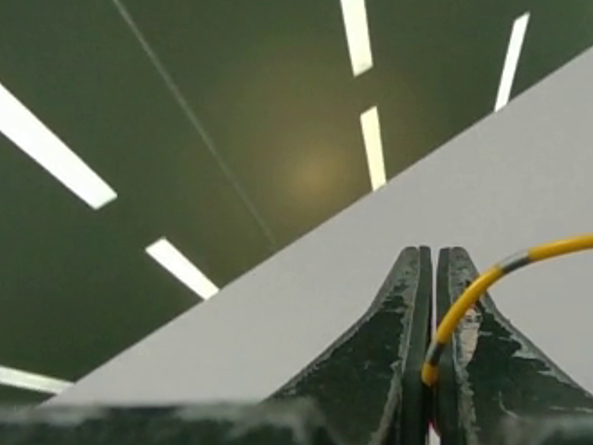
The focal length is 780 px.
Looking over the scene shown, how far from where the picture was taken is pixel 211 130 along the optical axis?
2143mm

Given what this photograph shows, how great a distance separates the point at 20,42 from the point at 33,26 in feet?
0.13

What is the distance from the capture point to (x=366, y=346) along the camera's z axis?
0.10m

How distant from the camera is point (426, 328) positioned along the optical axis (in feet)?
0.33

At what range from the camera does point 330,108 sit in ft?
8.12

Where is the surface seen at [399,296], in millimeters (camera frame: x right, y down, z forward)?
(15, 11, 114)

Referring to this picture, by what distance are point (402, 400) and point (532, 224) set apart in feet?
2.37

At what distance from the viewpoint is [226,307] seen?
2.625ft

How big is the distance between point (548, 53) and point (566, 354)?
8.622 feet

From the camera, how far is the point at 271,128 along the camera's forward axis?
2.36m

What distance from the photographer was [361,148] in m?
2.82

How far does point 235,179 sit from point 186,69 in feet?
2.07

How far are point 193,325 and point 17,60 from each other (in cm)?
83.4

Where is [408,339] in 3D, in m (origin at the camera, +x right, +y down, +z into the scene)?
(0.014, 0.014, 0.096)

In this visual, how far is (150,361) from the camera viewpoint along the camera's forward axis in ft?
2.63

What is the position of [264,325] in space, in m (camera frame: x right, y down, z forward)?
(-0.027, 0.099, 0.789)

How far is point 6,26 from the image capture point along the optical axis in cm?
135.7

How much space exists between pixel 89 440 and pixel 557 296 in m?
0.76
